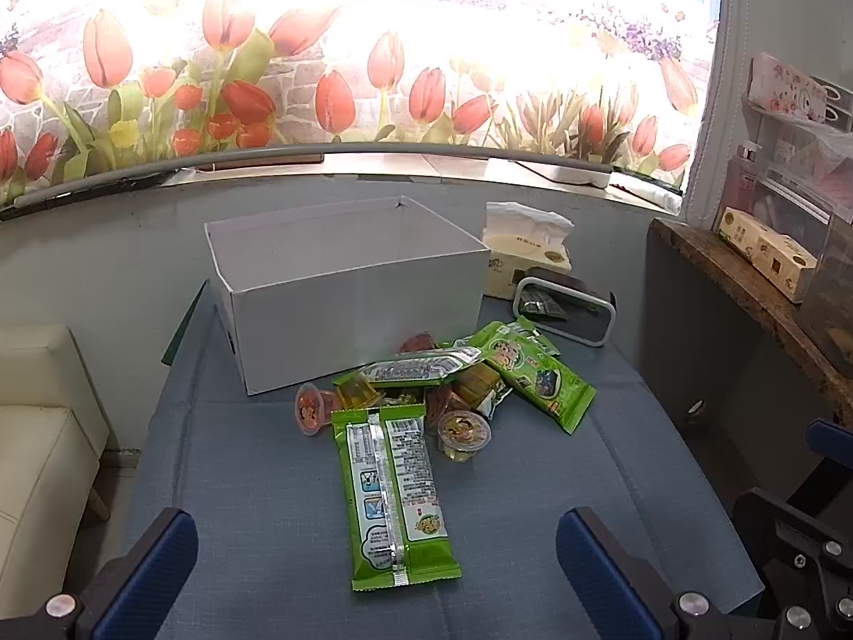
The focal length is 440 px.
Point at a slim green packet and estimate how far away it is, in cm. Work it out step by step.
Position in the image: (386, 468)
Edge pixels: (346, 501), (434, 490)
Size in the image = √((434 - 346)² + (501 - 490)²) = 89 px
Actual size ≈ 6.8 cm
Distance from the camera = focal length · actual size / size in the image = 440 · 6.8 / 89 = 33.6 cm
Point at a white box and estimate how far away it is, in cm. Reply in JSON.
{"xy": [323, 289], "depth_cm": 39.4}
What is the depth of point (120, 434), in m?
0.97
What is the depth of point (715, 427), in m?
1.23
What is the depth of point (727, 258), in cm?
61.1
